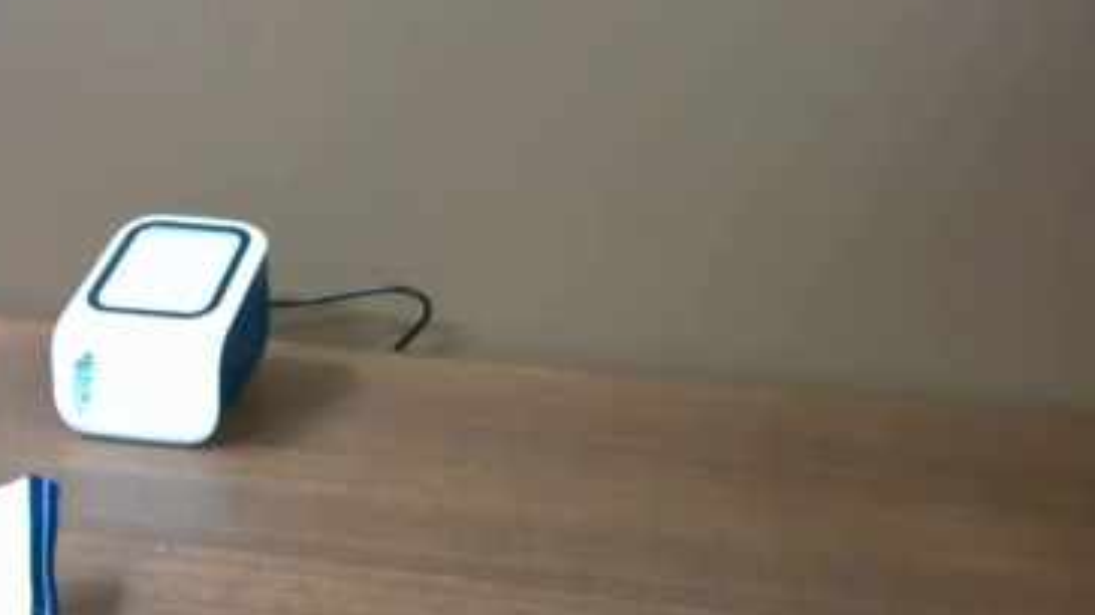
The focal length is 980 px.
By my estimate, the white barcode scanner at pixel (161, 336) is 49 centimetres from the camera.
In reality, the white barcode scanner at pixel (161, 336) is 11 centimetres wide.
